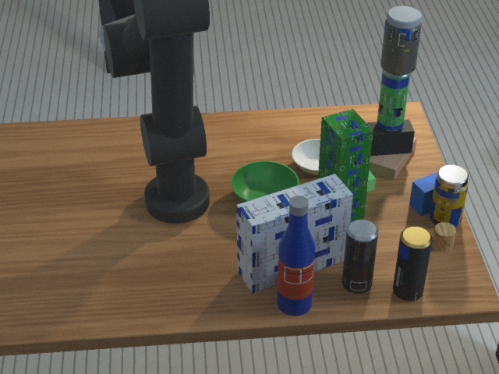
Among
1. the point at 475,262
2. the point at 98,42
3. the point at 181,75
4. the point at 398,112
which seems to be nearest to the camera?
the point at 181,75

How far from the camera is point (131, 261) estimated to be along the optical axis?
5.505ft

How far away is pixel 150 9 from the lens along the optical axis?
1412mm

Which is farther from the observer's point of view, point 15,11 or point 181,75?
point 15,11

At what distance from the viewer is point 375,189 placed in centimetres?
183.3

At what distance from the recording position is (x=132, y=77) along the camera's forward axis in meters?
3.81

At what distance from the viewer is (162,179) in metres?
1.73

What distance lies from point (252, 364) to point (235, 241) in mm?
1027

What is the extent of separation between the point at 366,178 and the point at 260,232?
0.27 meters

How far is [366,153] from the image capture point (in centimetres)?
166.0

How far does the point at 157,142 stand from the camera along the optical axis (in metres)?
1.64

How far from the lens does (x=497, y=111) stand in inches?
142.70

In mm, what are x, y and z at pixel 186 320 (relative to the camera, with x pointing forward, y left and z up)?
(1568, 106, -226)

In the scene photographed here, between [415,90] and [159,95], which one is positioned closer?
[159,95]

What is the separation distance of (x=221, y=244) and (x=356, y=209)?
0.865ft

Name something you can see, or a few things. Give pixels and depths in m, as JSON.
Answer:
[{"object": "box", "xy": [392, 139], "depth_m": 1.850}, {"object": "jar", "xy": [401, 40], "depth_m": 1.699}]

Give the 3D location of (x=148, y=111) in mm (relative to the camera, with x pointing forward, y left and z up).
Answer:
(3621, 395, 294)

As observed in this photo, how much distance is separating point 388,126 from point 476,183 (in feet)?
5.08
